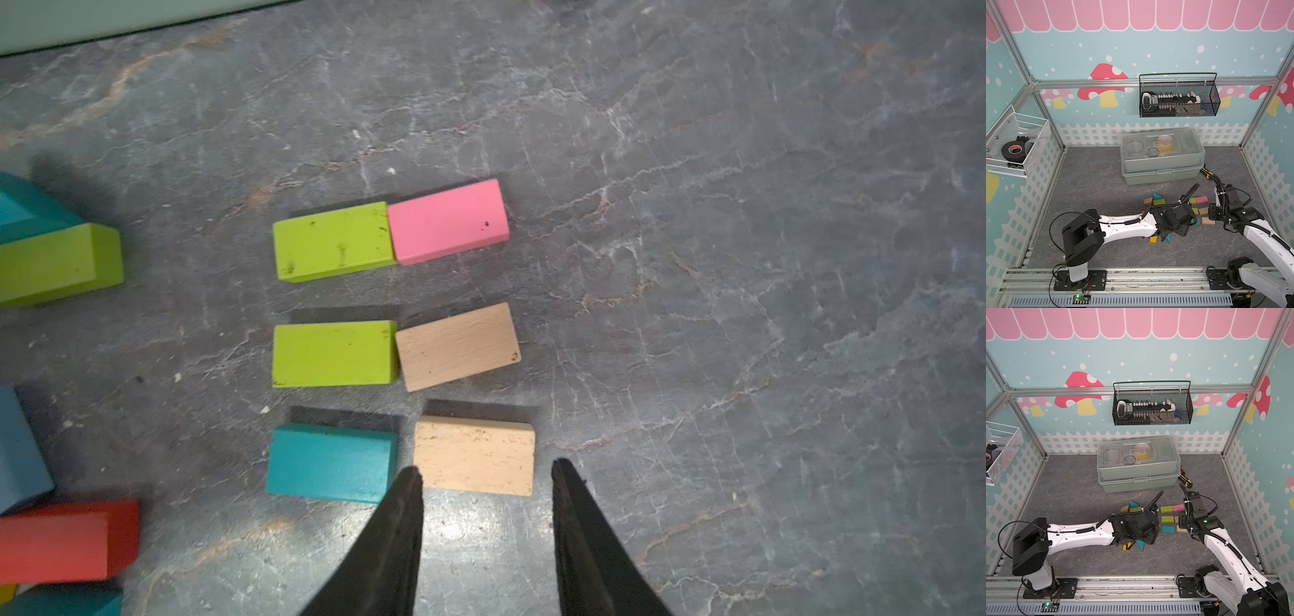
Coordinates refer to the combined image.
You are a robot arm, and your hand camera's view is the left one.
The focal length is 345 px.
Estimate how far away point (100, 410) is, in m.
0.19
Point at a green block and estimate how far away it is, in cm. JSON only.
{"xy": [333, 240], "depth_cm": 18.0}
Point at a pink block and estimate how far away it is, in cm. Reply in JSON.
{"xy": [448, 221], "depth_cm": 18.0}
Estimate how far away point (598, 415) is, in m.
0.18
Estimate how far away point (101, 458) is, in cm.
18.6
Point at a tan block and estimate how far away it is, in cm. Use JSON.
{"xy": [459, 346], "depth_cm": 17.5}
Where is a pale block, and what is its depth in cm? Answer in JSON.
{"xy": [474, 454], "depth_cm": 17.1}
